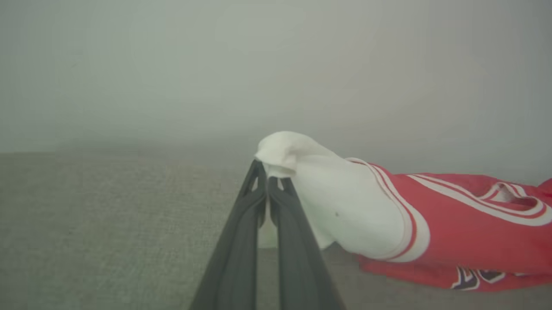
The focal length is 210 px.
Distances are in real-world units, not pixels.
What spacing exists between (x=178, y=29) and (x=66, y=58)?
0.179 m

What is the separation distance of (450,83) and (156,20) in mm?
397

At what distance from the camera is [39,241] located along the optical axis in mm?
137

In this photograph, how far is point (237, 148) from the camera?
376 mm

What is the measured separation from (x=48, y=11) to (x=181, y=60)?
6.87 inches

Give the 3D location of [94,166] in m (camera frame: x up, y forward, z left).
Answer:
(-0.018, 0.203, 0.176)

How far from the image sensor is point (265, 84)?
29.9cm

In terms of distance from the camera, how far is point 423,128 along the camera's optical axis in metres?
0.335

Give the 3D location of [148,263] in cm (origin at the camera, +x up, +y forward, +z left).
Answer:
(-7.9, 14.1, 8.5)

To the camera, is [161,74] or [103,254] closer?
[103,254]

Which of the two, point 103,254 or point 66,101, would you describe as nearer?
point 103,254

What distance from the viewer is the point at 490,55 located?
260 mm

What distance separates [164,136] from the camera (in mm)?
365

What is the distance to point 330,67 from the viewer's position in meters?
0.280

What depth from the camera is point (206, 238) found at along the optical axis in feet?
0.534

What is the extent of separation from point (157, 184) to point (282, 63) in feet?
0.678

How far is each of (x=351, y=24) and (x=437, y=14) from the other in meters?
0.101

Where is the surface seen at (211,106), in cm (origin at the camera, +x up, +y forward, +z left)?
(6.4, 32.5, 9.6)

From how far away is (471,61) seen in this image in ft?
0.872

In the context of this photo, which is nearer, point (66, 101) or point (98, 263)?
point (98, 263)

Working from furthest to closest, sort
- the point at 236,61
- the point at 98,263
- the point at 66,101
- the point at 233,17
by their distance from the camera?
the point at 66,101 → the point at 236,61 → the point at 233,17 → the point at 98,263

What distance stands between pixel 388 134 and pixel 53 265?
40.7 cm

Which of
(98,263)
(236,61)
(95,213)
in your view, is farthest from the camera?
(236,61)
